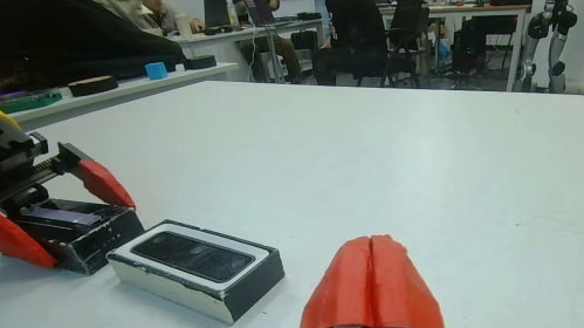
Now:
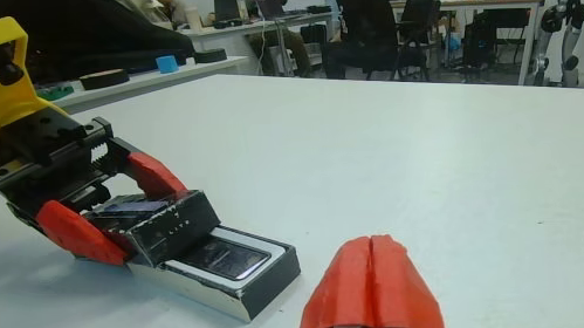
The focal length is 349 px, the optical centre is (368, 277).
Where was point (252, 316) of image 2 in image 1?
[235, 318]
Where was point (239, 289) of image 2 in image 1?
[222, 291]
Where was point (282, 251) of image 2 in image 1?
[266, 254]
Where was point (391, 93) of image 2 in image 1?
[380, 99]
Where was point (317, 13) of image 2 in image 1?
[307, 20]
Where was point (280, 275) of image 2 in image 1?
[263, 278]
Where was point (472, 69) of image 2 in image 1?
[461, 75]
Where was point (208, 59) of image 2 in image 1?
[198, 65]
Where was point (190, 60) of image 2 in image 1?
[179, 66]
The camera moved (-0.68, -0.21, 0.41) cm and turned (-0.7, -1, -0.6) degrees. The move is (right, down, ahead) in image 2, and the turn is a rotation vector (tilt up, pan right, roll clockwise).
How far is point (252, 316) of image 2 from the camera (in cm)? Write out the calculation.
Match in image 1: (235, 318)
Lens distortion: small
Corrected for the turn = (235, 318) rotated by (0.7, 1, 0.6) degrees = (242, 312)
Disparity in x = 242 - 252 = -10 px
Pixels from centre = 242 - 368 = -126 px
Depth = (focal length · move right - pixels from centre · move ahead) / disparity = (349 · (-0.68) - (-126) · 0.41) / (-10) = (-237.32 - (-51.66)) / (-10) = -185.66 / (-10) = 18.6 cm
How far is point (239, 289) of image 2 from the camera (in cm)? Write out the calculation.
Match in image 1: (222, 291)
Lens distortion: small
Corrected for the turn = (222, 291) rotated by (0.7, 1, 0.6) degrees = (229, 285)
Disparity in x = 229 - 239 = -10 px
Pixels from centre = 229 - 368 = -139 px
Depth = (focal length · move right - pixels from centre · move ahead) / disparity = (349 · (-0.68) - (-139) · 0.41) / (-10) = (-237.32 - (-56.99)) / (-10) = -180.33 / (-10) = 18.0 cm
